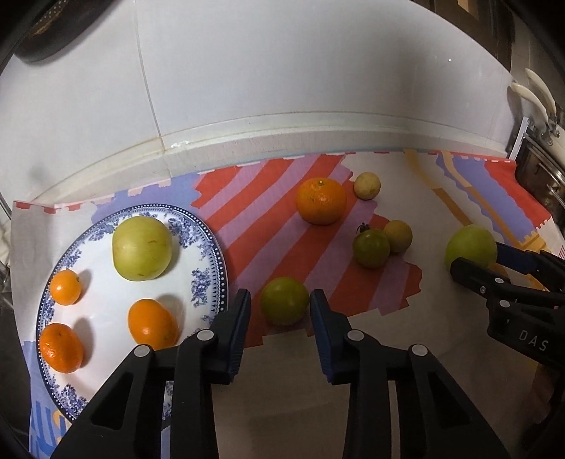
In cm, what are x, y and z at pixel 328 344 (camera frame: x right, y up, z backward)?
(1.9, -4.0, -7.5)

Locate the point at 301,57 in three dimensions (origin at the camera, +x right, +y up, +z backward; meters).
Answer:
(0.022, 0.192, -0.167)

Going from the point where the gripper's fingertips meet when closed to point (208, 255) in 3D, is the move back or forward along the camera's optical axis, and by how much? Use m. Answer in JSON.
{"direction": "forward", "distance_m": 0.022}

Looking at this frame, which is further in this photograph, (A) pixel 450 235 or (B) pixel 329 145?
(B) pixel 329 145

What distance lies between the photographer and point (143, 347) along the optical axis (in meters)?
0.065

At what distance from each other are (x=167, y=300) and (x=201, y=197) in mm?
117

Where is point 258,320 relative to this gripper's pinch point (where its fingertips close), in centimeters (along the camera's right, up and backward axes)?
(-1.4, -1.6, -0.1)

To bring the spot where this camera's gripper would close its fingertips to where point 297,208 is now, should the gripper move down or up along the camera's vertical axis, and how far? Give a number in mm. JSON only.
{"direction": "up", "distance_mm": 61}

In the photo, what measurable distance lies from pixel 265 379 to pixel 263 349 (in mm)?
19

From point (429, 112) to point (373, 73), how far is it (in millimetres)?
121

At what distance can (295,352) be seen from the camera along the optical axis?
0.383ft

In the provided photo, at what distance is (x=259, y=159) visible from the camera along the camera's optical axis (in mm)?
239

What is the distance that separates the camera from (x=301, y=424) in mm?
87

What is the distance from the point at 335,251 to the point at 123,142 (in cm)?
26.4

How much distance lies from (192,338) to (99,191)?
0.269 m

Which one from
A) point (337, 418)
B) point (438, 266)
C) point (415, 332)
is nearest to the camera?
point (337, 418)

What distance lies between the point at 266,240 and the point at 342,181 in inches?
4.48

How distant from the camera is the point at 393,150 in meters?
0.252

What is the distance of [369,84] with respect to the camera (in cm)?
19.7

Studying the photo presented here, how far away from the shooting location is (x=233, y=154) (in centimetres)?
22.9

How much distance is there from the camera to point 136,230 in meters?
0.126

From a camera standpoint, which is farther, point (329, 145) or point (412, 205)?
point (329, 145)

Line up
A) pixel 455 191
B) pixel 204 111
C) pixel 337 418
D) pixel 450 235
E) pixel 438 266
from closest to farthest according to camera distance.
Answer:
pixel 337 418 < pixel 438 266 < pixel 450 235 < pixel 204 111 < pixel 455 191

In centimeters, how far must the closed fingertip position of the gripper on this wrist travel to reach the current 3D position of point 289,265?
3.3

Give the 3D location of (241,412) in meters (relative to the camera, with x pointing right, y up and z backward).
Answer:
(-0.022, -0.097, -0.092)

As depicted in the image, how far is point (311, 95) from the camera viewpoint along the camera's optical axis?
0.671ft

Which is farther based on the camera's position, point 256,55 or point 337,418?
point 256,55
